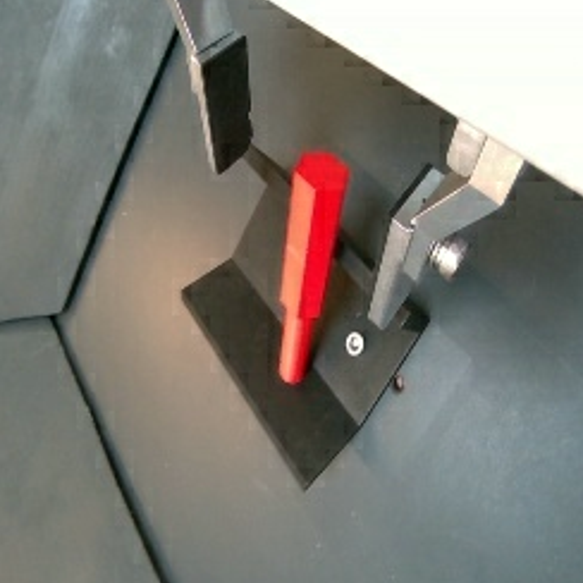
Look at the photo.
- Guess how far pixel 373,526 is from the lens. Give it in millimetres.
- Approximately 203 mm.
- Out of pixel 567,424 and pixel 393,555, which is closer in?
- Going with pixel 567,424.
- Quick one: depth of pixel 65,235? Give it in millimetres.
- Roughly 338 mm.
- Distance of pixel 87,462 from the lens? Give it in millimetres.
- 305 mm from the camera.
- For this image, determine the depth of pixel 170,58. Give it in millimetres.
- Looks like 312 mm.
